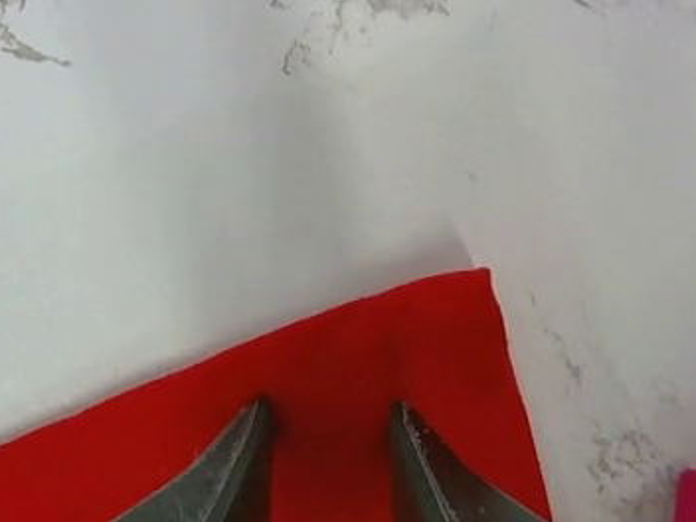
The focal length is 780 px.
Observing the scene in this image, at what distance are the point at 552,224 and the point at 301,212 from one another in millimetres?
50

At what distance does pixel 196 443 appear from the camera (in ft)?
0.491

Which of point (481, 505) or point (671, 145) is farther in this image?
point (671, 145)

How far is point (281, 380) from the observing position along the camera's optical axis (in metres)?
0.150

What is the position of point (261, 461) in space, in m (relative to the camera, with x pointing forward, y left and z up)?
(0.127, 0.014, -0.034)

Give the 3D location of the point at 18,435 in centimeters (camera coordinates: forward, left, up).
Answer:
(14.9, 6.5, -3.5)

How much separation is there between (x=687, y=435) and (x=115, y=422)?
0.383 ft

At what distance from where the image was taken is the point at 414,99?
0.152 metres

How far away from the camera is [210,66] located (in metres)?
0.148

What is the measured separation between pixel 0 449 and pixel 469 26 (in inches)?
4.82

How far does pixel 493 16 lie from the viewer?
0.498ft

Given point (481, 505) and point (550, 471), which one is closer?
point (481, 505)

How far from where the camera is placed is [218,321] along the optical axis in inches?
5.95

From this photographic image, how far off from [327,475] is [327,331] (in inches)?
1.15

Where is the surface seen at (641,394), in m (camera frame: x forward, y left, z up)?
(0.158, -0.061, -0.028)

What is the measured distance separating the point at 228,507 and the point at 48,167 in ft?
0.274

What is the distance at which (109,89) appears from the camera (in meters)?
0.147

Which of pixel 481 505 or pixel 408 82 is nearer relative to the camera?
pixel 481 505

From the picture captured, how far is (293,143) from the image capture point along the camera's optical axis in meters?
0.150

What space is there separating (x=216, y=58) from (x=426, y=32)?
4.0 centimetres

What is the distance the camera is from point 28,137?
0.147 meters
